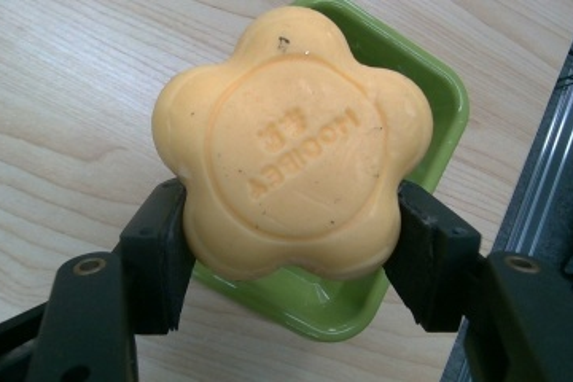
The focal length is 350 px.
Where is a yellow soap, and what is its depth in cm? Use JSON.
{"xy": [292, 128], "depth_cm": 7.1}
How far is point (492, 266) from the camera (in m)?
0.066
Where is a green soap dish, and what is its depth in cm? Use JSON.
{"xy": [325, 307], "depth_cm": 15.2}
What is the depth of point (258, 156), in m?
0.072
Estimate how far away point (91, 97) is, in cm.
16.2
